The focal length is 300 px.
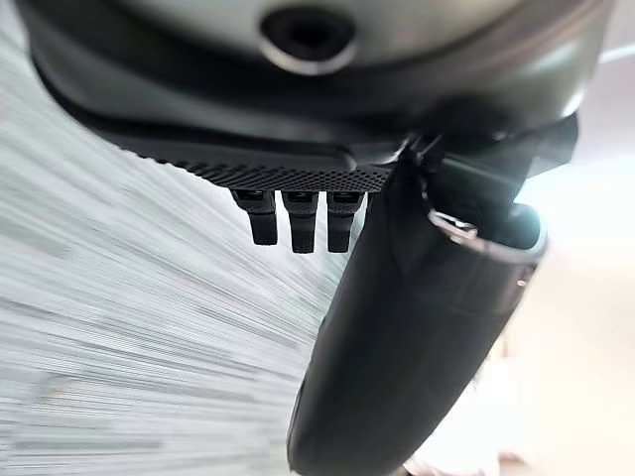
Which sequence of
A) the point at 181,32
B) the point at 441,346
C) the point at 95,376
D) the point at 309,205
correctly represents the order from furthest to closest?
the point at 95,376 > the point at 309,205 > the point at 441,346 > the point at 181,32

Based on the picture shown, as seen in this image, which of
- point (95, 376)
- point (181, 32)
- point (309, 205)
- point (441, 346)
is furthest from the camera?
point (95, 376)

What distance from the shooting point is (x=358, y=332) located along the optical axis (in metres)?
0.068

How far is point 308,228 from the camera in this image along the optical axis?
17.6 centimetres

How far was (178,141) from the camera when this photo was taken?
6.1 cm

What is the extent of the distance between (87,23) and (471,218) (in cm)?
7.2

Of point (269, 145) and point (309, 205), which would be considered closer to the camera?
point (269, 145)

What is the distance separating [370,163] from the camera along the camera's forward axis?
0.237 ft

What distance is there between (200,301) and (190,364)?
0.166 metres

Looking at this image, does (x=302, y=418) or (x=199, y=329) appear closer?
(x=302, y=418)

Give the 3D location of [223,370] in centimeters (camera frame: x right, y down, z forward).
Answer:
(-32.6, 36.2, 90.9)

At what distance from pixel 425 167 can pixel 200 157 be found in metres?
0.048

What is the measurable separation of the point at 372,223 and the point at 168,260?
0.769m

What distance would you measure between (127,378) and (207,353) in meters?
0.207

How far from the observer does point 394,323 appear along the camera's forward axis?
6.3 cm

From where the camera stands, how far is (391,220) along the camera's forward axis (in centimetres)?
6.1

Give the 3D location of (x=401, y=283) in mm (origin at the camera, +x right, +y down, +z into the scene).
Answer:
(14, 7, 61)

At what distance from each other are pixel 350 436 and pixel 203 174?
78 millimetres

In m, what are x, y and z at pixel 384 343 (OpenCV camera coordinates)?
(0.011, 0.020, 0.066)

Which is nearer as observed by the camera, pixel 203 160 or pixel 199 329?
pixel 203 160

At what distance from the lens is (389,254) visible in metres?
0.062

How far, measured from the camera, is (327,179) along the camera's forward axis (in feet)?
0.280

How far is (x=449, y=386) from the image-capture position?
0.070 meters
